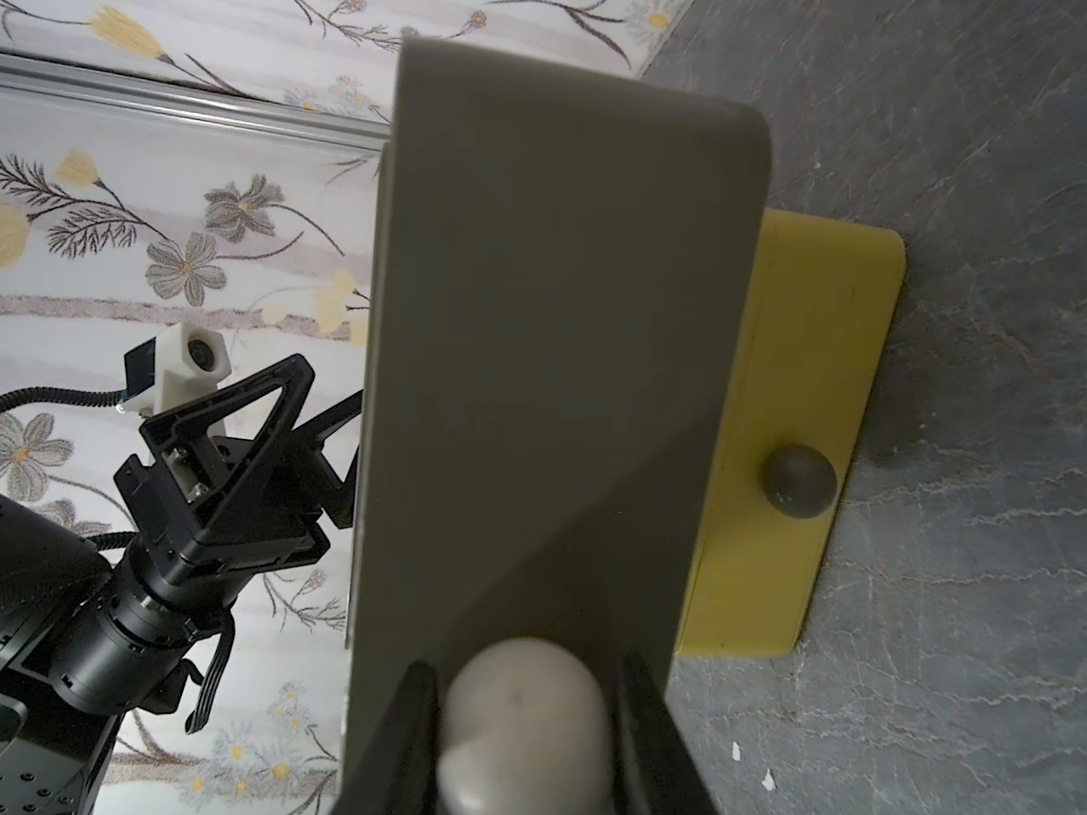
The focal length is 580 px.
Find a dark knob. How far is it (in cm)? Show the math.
Position in the image: (801, 481)
Edge pixels: (783, 512), (815, 449)
Size in the image = sqrt((815 - 783)^2 + (512 - 449)^2) = 71 px
Real size ≈ 2.8 cm
Distance = focal length * real size / size in the image = 580 * 2.8 / 71 = 22.9 cm
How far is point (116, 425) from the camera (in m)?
0.763
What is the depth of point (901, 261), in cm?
23.9
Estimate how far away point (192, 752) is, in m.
0.755
